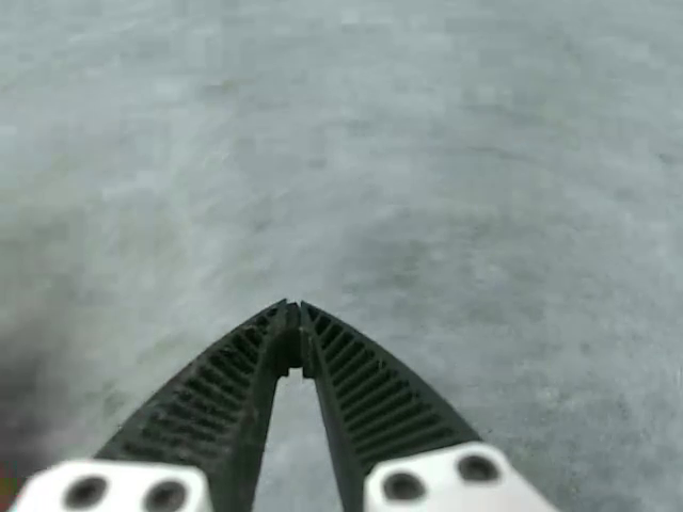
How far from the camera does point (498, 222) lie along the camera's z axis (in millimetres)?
200

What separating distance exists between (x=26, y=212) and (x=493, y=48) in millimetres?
197

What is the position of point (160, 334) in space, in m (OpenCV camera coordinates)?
(-0.063, 0.030, 0.175)

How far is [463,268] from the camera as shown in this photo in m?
0.20

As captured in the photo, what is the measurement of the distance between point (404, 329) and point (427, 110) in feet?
0.30

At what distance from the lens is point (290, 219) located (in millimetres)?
188

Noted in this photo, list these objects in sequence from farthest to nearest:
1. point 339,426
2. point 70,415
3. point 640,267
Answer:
point 640,267 → point 70,415 → point 339,426

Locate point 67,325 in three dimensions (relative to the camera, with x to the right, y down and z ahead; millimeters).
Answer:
(-94, 27, 172)

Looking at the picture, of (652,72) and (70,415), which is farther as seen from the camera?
(652,72)

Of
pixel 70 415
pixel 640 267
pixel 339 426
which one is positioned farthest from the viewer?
pixel 640 267

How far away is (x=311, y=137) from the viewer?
0.19 metres

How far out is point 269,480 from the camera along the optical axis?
0.17 m

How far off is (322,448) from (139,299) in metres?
0.09

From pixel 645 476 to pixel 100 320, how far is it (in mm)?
216

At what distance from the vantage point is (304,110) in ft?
0.64

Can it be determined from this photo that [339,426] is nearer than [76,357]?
Yes

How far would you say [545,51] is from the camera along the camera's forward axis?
21.3cm

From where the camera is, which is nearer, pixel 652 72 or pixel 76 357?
pixel 76 357

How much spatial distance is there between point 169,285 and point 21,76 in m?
0.10

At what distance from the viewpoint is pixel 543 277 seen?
199 mm

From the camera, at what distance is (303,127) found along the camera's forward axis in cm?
19.3

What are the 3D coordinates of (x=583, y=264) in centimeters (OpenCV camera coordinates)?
(10.2, 0.6, 20.1)

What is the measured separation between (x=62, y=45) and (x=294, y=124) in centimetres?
9.2
